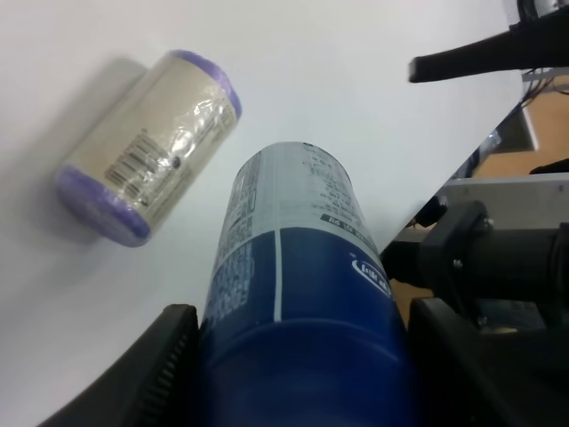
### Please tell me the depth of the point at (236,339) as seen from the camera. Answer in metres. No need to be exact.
approximately 0.09 m

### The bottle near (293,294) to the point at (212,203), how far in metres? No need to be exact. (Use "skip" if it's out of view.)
approximately 0.32 m

